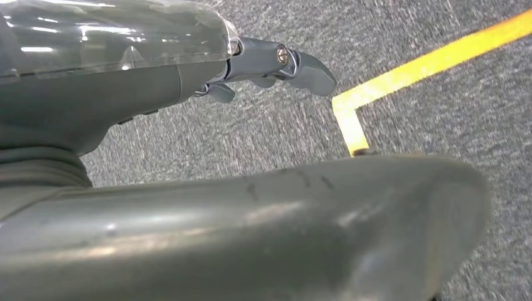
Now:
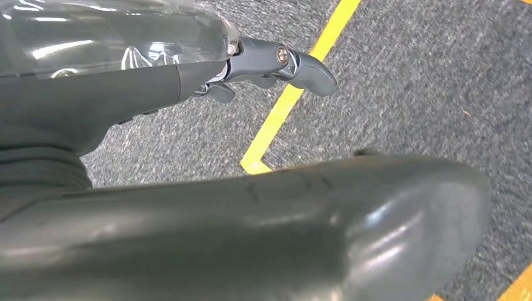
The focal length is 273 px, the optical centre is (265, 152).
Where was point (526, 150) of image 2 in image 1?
out of view
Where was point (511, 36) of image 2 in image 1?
out of view
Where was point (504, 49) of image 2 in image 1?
out of view
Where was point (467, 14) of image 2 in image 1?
out of view
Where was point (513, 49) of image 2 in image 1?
out of view
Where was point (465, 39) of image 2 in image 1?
out of view
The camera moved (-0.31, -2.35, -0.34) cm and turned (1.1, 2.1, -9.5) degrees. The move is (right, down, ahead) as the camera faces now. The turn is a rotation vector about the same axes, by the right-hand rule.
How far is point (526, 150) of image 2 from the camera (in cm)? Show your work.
Match in image 1: out of view, so can't triangulate
Estimated depth ≈ 48.5 cm
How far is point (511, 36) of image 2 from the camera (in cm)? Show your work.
Match in image 1: out of view, so can't triangulate
Estimated depth ≈ 50.0 cm
